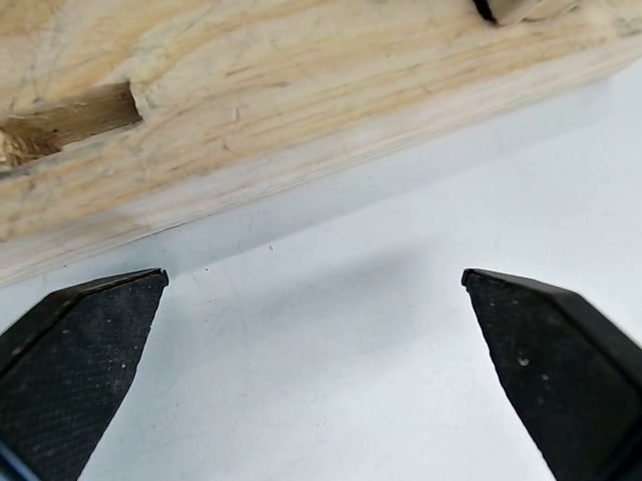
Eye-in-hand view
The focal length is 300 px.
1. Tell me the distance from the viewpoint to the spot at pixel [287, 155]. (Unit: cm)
7.6cm
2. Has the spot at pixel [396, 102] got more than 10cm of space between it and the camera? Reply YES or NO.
NO
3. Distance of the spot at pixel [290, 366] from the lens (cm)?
10.1cm
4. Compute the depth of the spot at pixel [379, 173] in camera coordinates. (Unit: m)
0.113m
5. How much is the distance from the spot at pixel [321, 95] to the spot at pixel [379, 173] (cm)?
4.7cm
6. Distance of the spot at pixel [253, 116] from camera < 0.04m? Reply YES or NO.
NO
